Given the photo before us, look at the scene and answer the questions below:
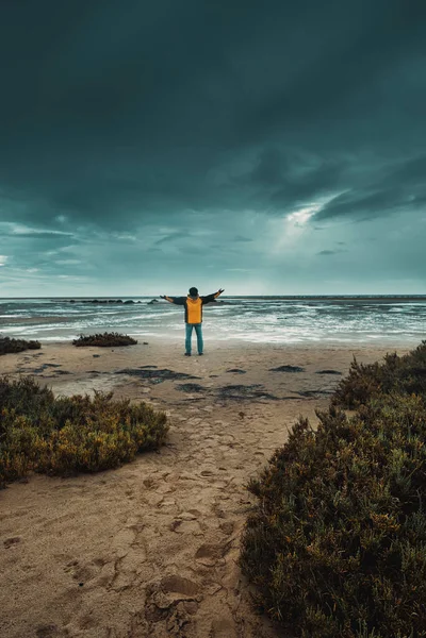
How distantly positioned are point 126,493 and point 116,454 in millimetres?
790

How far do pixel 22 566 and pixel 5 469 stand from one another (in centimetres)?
171

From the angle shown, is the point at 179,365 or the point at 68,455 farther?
the point at 179,365

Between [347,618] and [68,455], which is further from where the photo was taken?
[68,455]

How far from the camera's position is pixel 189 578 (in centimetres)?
281

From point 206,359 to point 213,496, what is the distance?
903 cm

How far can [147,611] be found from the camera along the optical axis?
2502 mm

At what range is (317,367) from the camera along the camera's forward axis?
11.5m

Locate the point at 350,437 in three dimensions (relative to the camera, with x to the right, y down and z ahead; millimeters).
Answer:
(1583, 1363, 3980)

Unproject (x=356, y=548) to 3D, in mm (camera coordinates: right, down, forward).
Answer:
(1036, 1659, 2508)

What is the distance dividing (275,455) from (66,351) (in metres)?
12.7

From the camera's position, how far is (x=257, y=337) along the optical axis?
64.8 ft

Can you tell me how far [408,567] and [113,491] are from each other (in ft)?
10.2

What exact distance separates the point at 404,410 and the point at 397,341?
14.3m

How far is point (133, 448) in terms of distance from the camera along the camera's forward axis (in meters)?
5.01

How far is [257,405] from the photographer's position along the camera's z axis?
7.70 m

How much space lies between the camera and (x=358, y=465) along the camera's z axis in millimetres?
3207

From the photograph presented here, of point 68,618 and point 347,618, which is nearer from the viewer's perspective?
point 347,618

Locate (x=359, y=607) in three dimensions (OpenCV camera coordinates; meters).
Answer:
(0.90, 1.77, 2.12)

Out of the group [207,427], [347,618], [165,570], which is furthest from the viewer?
[207,427]

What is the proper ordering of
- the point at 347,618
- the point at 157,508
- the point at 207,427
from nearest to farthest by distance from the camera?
the point at 347,618 → the point at 157,508 → the point at 207,427

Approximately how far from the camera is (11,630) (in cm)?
236

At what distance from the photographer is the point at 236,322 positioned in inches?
1210
